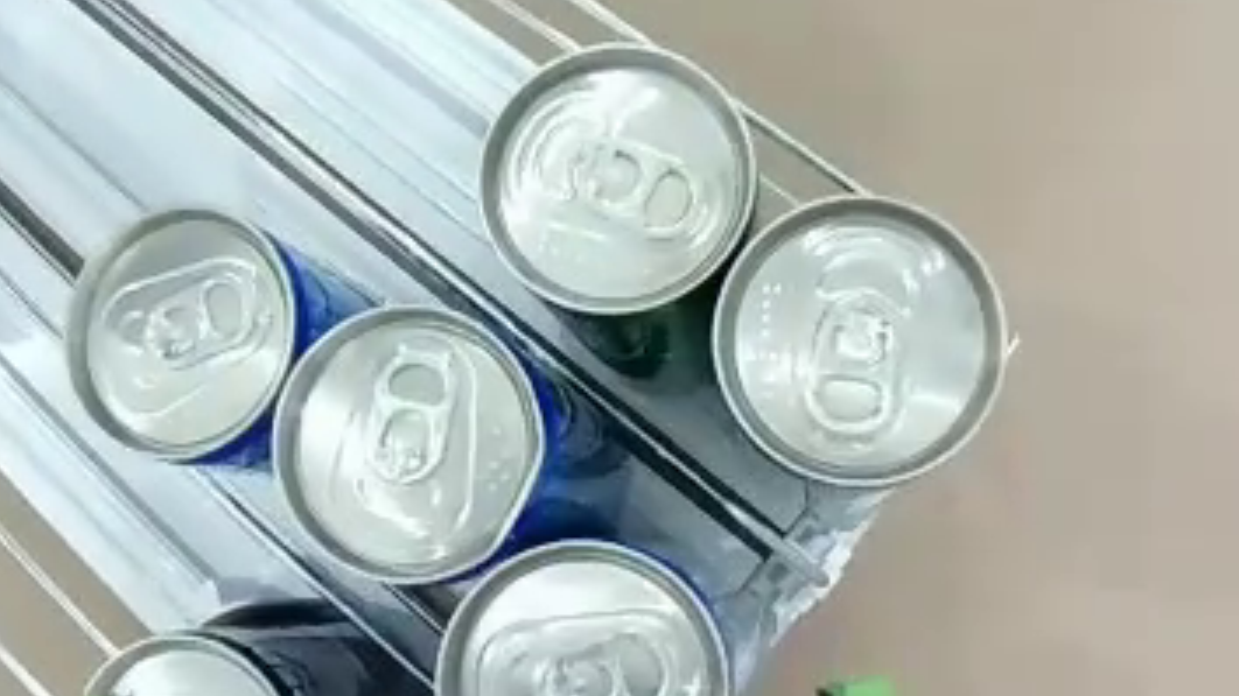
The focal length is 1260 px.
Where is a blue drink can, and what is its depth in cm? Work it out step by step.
Pixel: (190, 320)
Opposite edges: (122, 443), (261, 233)
Apparent size = √((261 − 122)² + (443 − 233)²) = 252 px
Physical size ≈ 5.1 cm
Distance from the camera = focal length × physical size / apparent size = 1260 × 5.1 / 252 = 25.5 cm
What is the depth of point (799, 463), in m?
0.212
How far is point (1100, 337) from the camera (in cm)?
33.5
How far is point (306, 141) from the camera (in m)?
0.396
